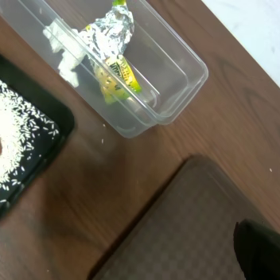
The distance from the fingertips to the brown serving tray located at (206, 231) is 34.1 centimeters.
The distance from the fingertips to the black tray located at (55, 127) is 26.9 centimeters.
